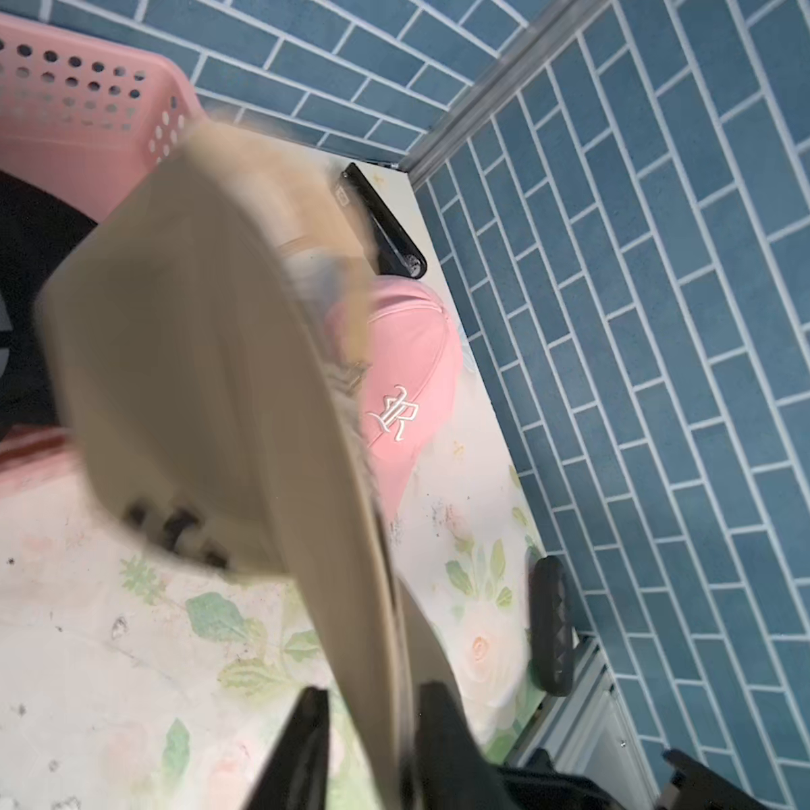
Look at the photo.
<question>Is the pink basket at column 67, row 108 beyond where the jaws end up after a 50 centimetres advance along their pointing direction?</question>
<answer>no</answer>
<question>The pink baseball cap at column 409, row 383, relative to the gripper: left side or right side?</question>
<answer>right</answer>
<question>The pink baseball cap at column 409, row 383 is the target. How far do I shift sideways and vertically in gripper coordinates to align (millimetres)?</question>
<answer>right by 32 millimetres, down by 60 millimetres</answer>
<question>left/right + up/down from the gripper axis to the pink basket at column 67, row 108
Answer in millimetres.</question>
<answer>left by 225 millimetres, up by 138 millimetres</answer>
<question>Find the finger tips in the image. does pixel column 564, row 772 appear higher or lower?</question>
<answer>lower</answer>
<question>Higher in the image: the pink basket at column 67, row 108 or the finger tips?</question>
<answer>the pink basket at column 67, row 108</answer>
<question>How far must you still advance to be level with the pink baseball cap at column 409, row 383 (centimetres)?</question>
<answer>32.4 centimetres</answer>
